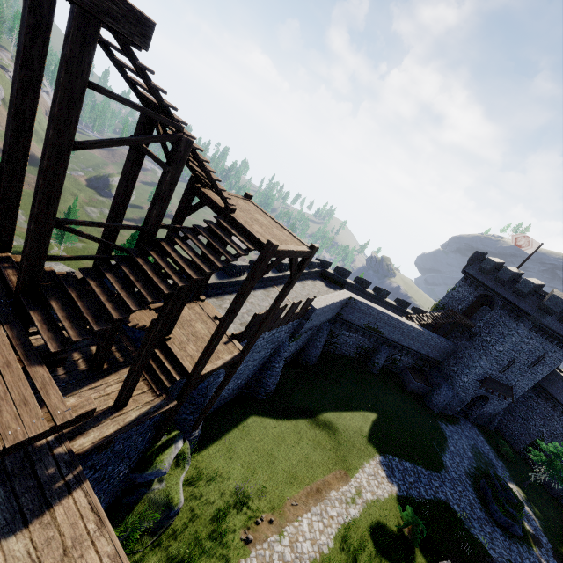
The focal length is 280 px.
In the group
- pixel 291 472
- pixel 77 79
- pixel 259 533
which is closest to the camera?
pixel 77 79

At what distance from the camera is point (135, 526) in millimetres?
10930

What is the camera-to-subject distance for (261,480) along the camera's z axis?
16.3m

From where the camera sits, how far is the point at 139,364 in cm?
797

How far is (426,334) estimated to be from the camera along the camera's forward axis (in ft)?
104

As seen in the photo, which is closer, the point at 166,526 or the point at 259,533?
the point at 166,526

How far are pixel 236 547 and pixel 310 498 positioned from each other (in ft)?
17.4

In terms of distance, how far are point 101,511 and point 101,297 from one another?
5.11 meters

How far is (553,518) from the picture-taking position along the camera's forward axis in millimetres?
26984

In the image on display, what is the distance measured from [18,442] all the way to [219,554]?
12.1 m

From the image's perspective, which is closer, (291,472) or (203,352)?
(203,352)

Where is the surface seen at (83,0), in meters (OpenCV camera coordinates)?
(-2.18, -3.08, 3.09)

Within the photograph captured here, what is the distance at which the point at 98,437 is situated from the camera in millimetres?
7953

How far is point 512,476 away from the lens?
2934 cm

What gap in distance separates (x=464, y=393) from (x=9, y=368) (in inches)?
1569

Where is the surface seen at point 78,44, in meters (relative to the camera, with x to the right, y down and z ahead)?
(-3.02, -3.54, 4.20)

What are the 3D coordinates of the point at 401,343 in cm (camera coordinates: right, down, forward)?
(1355, 700, 3177)

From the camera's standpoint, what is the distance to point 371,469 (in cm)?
2011

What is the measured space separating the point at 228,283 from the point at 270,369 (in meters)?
8.59

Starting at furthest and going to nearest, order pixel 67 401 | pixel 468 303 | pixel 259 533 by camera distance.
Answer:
pixel 468 303 > pixel 259 533 > pixel 67 401

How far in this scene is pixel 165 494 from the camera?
486 inches

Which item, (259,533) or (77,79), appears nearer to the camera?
(77,79)

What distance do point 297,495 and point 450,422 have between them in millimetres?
24407
